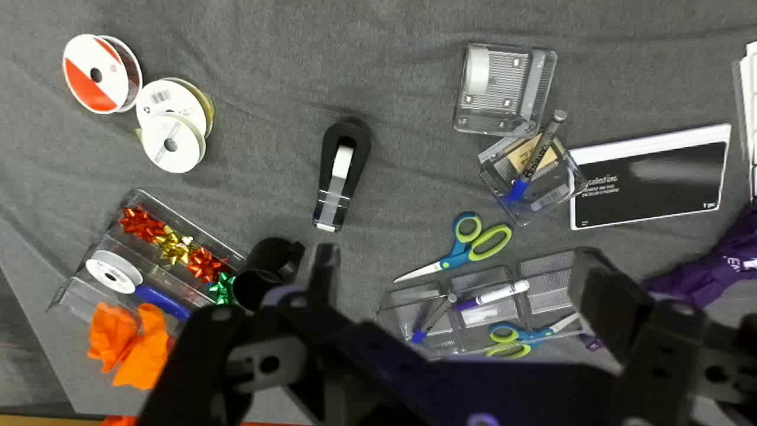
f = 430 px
- What would a ruler say the black tape dispenser is, lengthwise?
- Approx. 16.2 cm.
- Tell me if the black tape dispenser would slide into a 7.5 cm opening without touching the sides. True or false?
- True.
- The black tape dispenser is how far from the camera?
- Approx. 57.6 cm.
